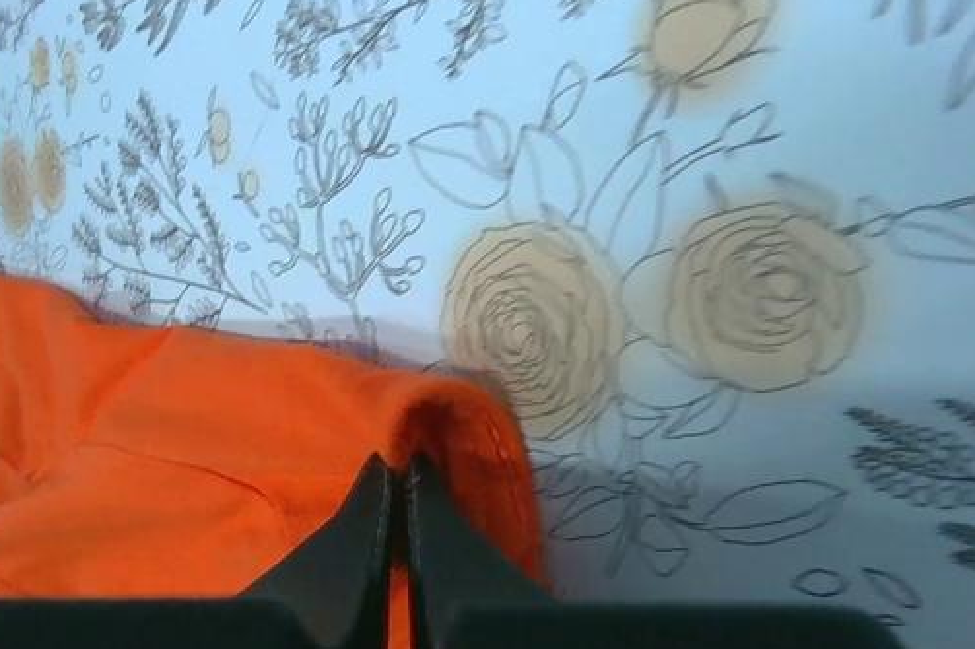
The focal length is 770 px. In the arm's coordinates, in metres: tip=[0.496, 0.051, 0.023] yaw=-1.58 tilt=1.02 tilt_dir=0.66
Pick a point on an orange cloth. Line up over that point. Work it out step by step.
Orange cloth: at (68, 453)
Going straight down, the gripper lands at: (426, 461)
Gap right in the picture ≈ -0.170 m
Gap up in the picture ≈ -0.028 m
Picture right, in the arm's axes = (cos(yaw), sin(yaw)) = (cos(-1.58), sin(-1.58)) = (-0.009, -1.000)
Picture up, in the arm's axes = (-sin(yaw), cos(yaw)) = (1.000, -0.009)
Move = gap right * picture right + gap up * picture up = -0.170 * (-0.009, -1.000) + (-0.028) * (1.000, -0.009) = (-0.026, 0.170) m
Target = tip + move = (0.496, 0.051) + (-0.026, 0.170) = (0.470, 0.221) m
Length of the move = sqrt((-0.026)^2 + 0.170^2) = 0.172 m
Lined up to begin with (within 0.02 m)? 0.172 >= 0.02, so no
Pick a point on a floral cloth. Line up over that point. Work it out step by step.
Floral cloth: at (669, 166)
Going straight down, the gripper lands at: (426, 461)
Gap right in the picture ≈ 0.049 m
Gap up in the picture ≈ 0.053 m
Picture right, in the arm's axes = (cos(yaw), sin(yaw)) = (cos(-1.58), sin(-1.58)) = (-0.009, -1.000)
Picture up, in the arm's axes = (-sin(yaw), cos(yaw)) = (1.000, -0.009)
Move = gap right * picture right + gap up * picture up = 0.049 * (-0.009, -1.000) + 0.053 * (1.000, -0.009) = (0.053, -0.049) m
Target = tip + move = (0.496, 0.051) + (0.053, -0.049) = (0.549, 0.002) m
Length of the move = sqrt(0.053^2 + (-0.049)^2) = 0.072 m
Lined up to begin with (within 0.02 m)? 0.072 >= 0.02, so no
